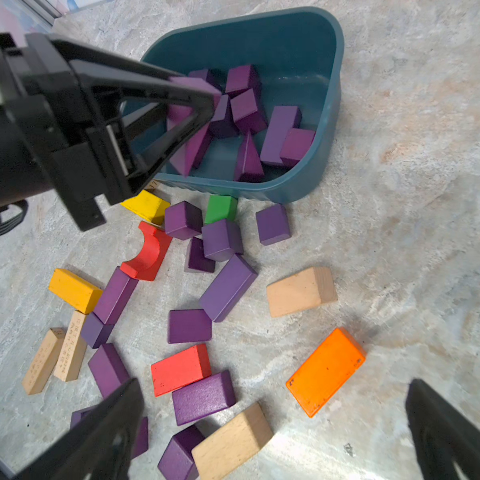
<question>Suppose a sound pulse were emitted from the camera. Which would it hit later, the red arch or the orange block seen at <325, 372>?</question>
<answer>The red arch.</answer>
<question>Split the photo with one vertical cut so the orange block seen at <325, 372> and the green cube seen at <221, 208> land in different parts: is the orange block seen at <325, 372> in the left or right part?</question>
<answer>Right.</answer>
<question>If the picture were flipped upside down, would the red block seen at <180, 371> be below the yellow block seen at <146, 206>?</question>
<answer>No.</answer>
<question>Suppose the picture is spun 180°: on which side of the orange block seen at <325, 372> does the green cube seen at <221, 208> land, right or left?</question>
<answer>Right.</answer>
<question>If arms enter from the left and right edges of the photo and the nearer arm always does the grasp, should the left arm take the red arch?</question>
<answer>Yes.</answer>
